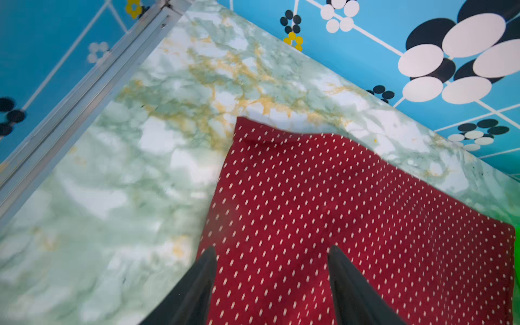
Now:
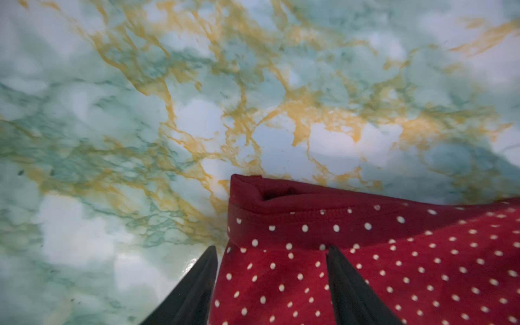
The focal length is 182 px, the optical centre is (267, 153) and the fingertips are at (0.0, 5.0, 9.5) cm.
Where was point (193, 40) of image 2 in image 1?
[226, 72]
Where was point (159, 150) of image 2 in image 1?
[206, 107]
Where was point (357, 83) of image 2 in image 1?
[288, 96]
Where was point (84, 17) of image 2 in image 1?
[187, 59]
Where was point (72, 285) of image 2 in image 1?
[148, 161]
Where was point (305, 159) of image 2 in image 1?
[267, 120]
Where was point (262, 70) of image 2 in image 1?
[252, 86]
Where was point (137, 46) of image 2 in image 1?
[205, 70]
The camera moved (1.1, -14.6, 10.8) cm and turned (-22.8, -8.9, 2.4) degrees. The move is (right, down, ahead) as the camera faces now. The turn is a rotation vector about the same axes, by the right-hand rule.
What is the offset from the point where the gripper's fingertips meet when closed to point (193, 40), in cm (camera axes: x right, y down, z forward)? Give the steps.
In image 1: (226, 72)
Lens distortion: small, but non-square pixels can throw off triangulation
Depth: about 10.1 cm
Right of the camera: about -4.2 cm
Down from the camera: about -5.9 cm
From the fingertips = (right, down, depth) - fingertips = (-4.2, -5.9, 10.1) - (0.0, 5.0, 9.5) = (-4.2, -10.9, 0.6) cm
Would closing now pinch that exact spot? no
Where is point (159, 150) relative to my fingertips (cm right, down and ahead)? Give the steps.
In image 1: (206, 107)
Lens distortion: small
With the camera's turn undone = (206, 107) rotated by (22.8, 8.9, -2.4) degrees = (224, 23)
Shift in y = 23 - 150 = -127 px
Pixels from centre = 23 - 153 = -130 px
Depth = (focal length * move down - pixels from centre * move ahead) / shift = (182 * (-14.6) - (-130) * 10.8) / (-127) = (-2657.2 - (-1404)) / (-127) = -1253.2 / (-127) = 9.9 cm
Right of the camera = (x - centre x) * depth / focal length = (159 - 267) * 9.9 / 182 = -5.9 cm
Down from the camera = (y - centre y) * depth / focal length = (150 - 153) * 9.9 / 182 = -0.2 cm
From the fingertips = (right, down, depth) - fingertips = (-5.9, -0.2, 9.9) - (0.0, 5.0, 9.5) = (-5.9, -5.2, 0.4) cm
Would closing now pinch that exact spot? no
